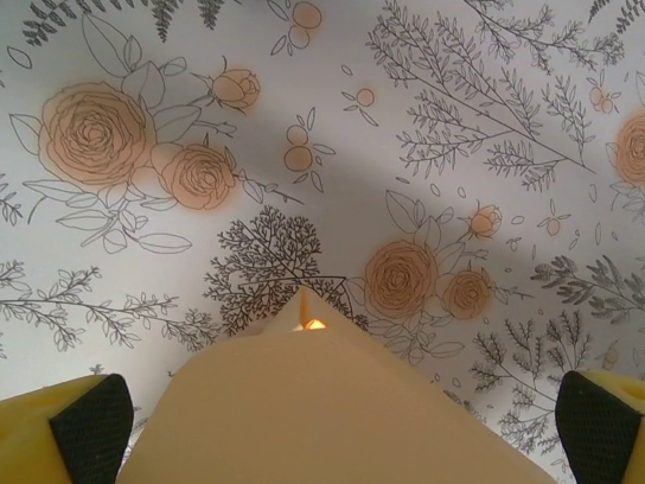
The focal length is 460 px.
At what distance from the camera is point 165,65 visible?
18.1 centimetres

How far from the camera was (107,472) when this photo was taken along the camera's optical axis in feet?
0.290

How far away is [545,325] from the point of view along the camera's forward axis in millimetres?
264

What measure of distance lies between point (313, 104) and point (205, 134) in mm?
49

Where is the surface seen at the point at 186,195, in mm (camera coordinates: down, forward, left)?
(-19, 191, 56)

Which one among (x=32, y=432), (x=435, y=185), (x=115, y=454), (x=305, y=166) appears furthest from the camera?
(x=435, y=185)

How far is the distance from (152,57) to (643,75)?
0.881ft

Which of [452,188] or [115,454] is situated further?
[452,188]

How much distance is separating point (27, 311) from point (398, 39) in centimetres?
19.3

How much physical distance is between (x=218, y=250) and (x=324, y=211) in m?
0.050

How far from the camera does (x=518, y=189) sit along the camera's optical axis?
0.244 metres

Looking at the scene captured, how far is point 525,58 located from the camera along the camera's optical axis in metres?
0.233

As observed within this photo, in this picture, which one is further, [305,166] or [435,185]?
[435,185]

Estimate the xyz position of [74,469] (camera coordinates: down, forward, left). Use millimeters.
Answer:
(38, 78, 41)

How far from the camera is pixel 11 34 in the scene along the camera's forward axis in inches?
6.45

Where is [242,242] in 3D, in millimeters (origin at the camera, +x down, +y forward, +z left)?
(0, 201, 35)

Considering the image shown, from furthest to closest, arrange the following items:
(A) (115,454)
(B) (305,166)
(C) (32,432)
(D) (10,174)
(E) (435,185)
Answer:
(E) (435,185) → (B) (305,166) → (D) (10,174) → (A) (115,454) → (C) (32,432)

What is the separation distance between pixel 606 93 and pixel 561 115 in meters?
0.035

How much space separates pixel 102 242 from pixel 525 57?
22.1cm

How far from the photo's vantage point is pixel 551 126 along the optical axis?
0.245m

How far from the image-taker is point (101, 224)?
183 mm

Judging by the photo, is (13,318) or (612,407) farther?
(13,318)

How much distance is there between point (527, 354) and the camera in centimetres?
26.2
